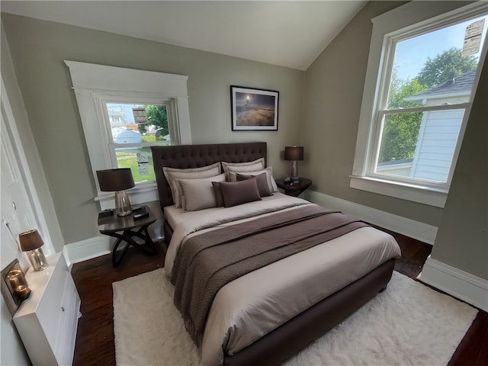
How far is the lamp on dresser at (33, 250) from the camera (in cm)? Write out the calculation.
Edges: (27, 230), (40, 270)
Physical span ≈ 25.5 cm
Span in the image = √((40 − 27)² + (270 − 230)²) = 42 px
Focal length ≈ 200 px
Depth = focal length × physical span / span in the image = 200 × 25.5 / 42 = 121.4 cm
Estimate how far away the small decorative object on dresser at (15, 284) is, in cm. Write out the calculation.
Edges: (16, 258), (12, 316)
Physical span ≈ 29.8 cm
Span in the image = √((16 − 12)² + (316 − 258)²) = 58 px
Depth = focal length × physical span / span in the image = 200 × 29.8 / 58 = 102.8 cm
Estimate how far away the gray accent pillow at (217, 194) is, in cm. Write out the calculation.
Edges: (216, 181), (219, 207)
Physical span ≈ 29.8 cm
Span in the image = √((219 − 216)² + (207 − 181)²) = 26 px
Depth = focal length × physical span / span in the image = 200 × 29.8 / 26 = 229.2 cm
